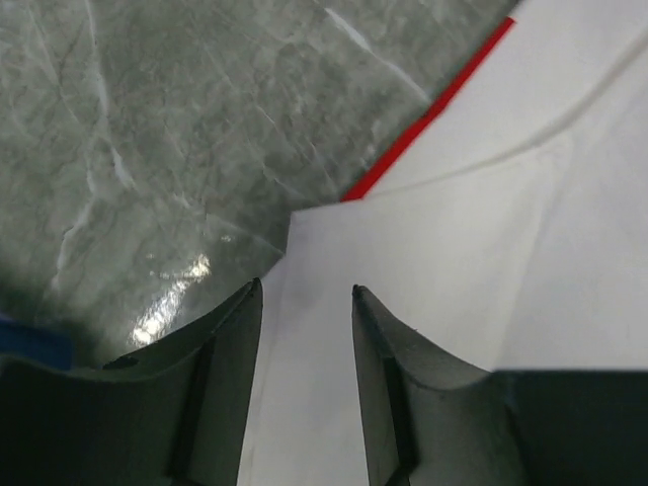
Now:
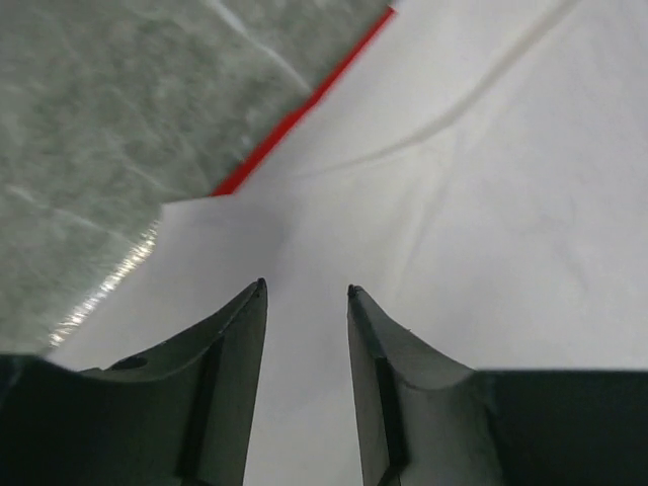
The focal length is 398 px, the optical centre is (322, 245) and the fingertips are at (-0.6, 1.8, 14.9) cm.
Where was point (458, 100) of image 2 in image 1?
[574, 104]
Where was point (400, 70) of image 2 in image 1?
[517, 78]
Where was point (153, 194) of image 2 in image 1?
[289, 201]
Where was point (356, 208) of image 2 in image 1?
[475, 211]
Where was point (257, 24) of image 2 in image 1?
[381, 42]
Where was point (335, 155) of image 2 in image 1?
[456, 161]
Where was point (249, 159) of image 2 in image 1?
[373, 167]
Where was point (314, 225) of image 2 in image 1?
[434, 228]
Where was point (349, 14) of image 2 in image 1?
[466, 26]
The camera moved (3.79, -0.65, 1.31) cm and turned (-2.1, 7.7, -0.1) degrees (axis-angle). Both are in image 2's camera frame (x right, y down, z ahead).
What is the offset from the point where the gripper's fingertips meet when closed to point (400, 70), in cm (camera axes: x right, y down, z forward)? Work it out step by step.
In image 1: (517, 78)
Lens distortion: small
With the camera's turn undone = (517, 78) rotated by (2.1, -7.7, 0.1) degrees = (457, 70)
Parallax in x = 457 − 400 = 57 px
Pixels from centre = 457 − 322 = 135 px
Depth = (focal length × move right − pixels from centre × move ahead) / parallax = (398 × 3.79 − 135 × 1.31) / 57 = (1508.42 − 176.85) / 57 = 1331.57 / 57 = 23.4 cm
Right of the camera ≈ 4.6 cm
Down from the camera ≈ -10.4 cm
Offset = (right, down, depth) − fingertips = (4.6, -10.4, 23.4) − (-0.6, 1.8, 14.9) = (5.2, -12.2, 8.5) cm
Between the fingers? no
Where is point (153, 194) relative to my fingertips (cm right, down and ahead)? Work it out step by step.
In image 1: (289, 201)
Lens distortion: small
With the camera's turn undone = (289, 201) rotated by (2.1, -7.7, 0.1) degrees = (234, 185)
Parallax in x = 234 − 153 = 81 px
Pixels from centre = 234 − 322 = -88 px
Depth = (focal length × move right − pixels from centre × move ahead) / parallax = (398 × 3.79 − (-88) × 1.31) / 81 = (1508.42 − (-115.28)) / 81 = 1623.7 / 81 = 20.0 cm
Right of the camera = (x − centre x) × depth / focal length = (153 − 322) × 20.0 / 398 = -8.5 cm
Down from the camera = (y − centre y) × depth / focal length = (194 − 245) × 20.0 / 398 = -2.6 cm
Offset = (right, down, depth) − fingertips = (-8.5, -2.6, 20.0) − (-0.6, 1.8, 14.9) = (-7.9, -4.4, 5.1) cm
Between the fingers? no
